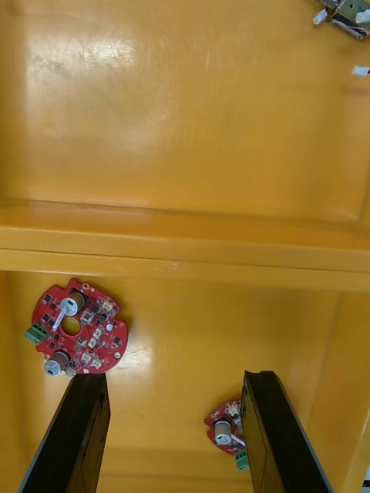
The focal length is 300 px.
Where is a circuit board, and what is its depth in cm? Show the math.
Pixel: (100, 341)
Edges: (39, 300), (120, 358)
Size in pixels = √((120 - 39)² + (358 - 300)²) = 100 px
True size ≈ 8.9 cm
Depth = focal length · true size / size in pixels = 300 · 8.9 / 100 = 26.7 cm
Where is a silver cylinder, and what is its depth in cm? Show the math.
Pixel: (58, 362)
Edges: (51, 358), (63, 369)
Size in pixels = √((63 - 51)² + (369 - 358)²) = 16 px
True size ≈ 1.4 cm
Depth = focal length · true size / size in pixels = 300 · 1.4 / 16 = 26.2 cm
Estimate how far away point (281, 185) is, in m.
0.25
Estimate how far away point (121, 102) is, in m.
0.23
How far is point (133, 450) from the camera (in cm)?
32.7
